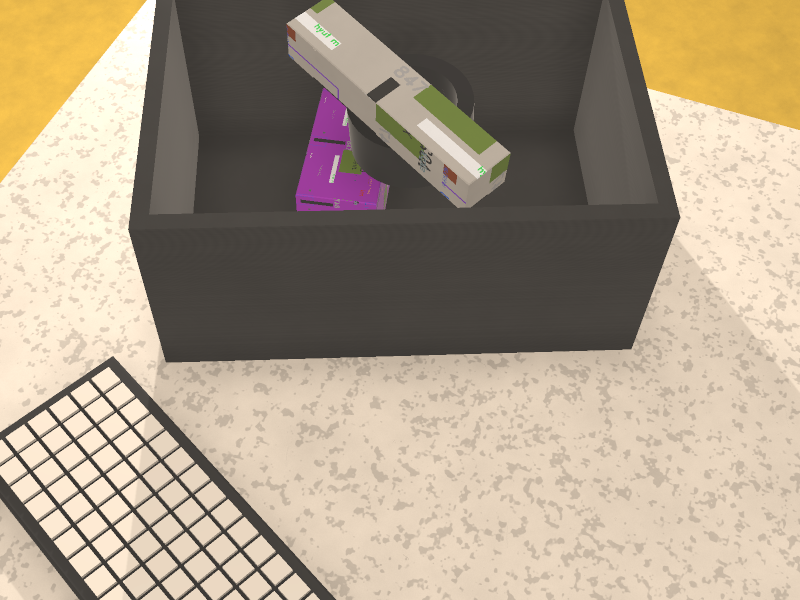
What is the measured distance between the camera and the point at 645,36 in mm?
2391

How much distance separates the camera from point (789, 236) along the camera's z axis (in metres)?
0.964

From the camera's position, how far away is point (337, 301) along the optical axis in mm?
813

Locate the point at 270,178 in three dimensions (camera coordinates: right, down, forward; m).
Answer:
(-0.118, -0.111, 0.984)

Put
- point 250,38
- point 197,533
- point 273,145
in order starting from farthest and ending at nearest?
point 273,145, point 250,38, point 197,533

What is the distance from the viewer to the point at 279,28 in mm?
911

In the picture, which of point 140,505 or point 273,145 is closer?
point 140,505

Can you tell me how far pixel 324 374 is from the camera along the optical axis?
0.868 meters

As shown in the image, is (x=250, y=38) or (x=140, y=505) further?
(x=250, y=38)

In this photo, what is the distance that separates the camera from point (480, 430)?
84.2cm

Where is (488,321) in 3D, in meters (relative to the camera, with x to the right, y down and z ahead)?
(0.069, 0.017, 0.845)

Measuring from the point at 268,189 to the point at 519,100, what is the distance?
0.802ft

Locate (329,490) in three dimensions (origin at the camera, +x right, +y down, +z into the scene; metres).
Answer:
(-0.053, 0.143, 0.810)

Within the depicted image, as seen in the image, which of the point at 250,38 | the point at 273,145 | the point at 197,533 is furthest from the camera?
the point at 273,145

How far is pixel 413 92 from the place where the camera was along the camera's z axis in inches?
32.19

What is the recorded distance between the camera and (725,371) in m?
0.880

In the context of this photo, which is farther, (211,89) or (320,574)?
(211,89)

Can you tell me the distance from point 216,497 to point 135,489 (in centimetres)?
6.0

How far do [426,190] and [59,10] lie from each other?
5.575 feet

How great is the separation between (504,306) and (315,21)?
0.268 metres

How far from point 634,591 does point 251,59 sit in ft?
1.765

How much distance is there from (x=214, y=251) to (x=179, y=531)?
0.660ft

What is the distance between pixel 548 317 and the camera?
84.5 cm
